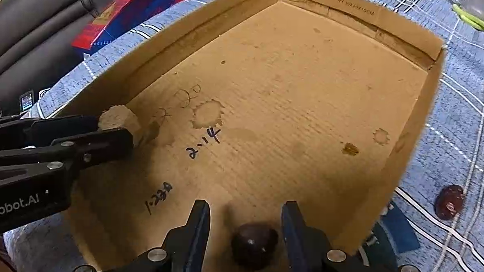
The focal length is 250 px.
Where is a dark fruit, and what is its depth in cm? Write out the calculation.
Location: (253, 245)
Opposite edges: (230, 246), (276, 246)
Apparent span = 276 - 230 = 46 px
Physical span ~ 2.4 cm
Distance from the camera = focal length * physical span / apparent span = 250 * 2.4 / 46 = 13.0 cm
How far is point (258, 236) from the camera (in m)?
0.123
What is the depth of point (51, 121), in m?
0.133
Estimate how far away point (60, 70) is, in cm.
77.8
